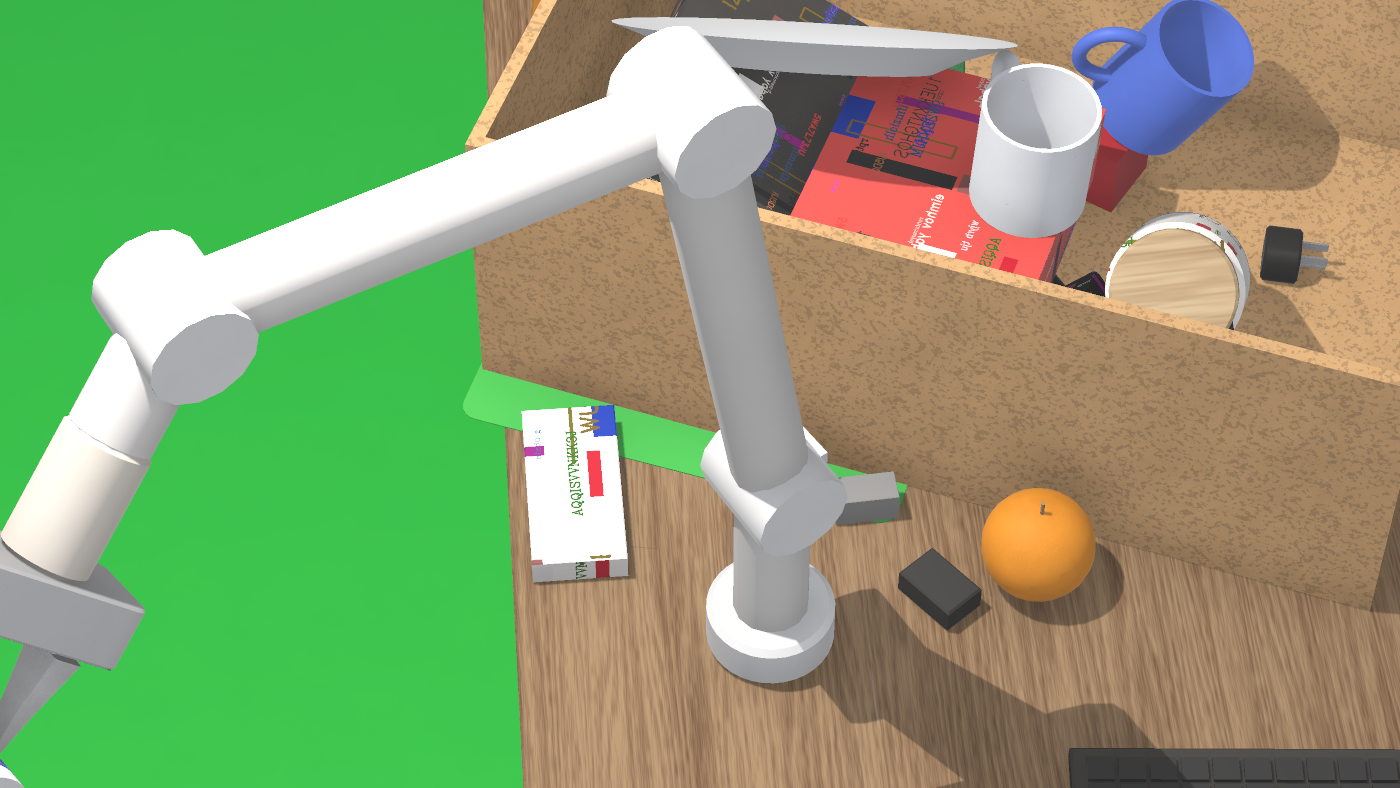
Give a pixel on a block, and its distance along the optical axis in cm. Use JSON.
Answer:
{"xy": [870, 498], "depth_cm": 231.5}

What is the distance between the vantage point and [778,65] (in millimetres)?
2250

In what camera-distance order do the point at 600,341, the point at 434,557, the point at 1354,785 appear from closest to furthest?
the point at 1354,785
the point at 600,341
the point at 434,557

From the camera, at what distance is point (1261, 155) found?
2527mm

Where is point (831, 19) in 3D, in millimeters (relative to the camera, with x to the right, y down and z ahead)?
(91, -258, 2503)

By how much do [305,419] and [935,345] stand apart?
3.715 ft

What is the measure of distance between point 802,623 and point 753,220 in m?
0.394

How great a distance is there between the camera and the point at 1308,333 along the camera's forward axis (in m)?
2.426

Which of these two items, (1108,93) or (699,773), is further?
(1108,93)

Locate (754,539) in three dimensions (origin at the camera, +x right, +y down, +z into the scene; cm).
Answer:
(3.2, 8.6, 214.3)

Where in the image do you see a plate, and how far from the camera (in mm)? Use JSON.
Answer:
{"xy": [827, 54], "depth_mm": 2222}

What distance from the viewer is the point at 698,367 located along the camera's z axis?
7.649ft

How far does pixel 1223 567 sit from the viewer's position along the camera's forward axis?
2304 millimetres

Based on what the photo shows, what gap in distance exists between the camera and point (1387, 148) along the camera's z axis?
2.530 metres

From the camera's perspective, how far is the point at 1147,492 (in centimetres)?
227.3

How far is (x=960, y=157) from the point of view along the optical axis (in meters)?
2.356

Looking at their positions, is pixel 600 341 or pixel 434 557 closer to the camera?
pixel 600 341

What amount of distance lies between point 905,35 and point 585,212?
30.2 cm
